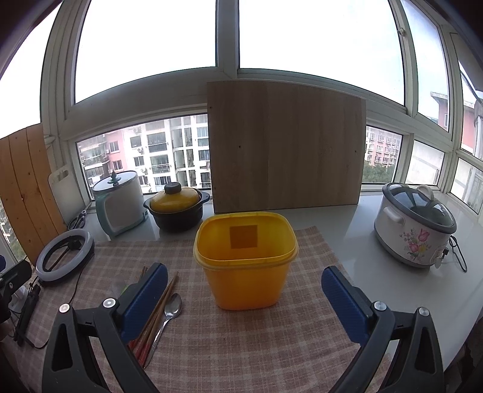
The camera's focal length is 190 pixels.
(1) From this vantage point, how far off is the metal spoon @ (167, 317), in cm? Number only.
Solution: 27
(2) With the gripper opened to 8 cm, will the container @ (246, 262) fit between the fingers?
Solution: no
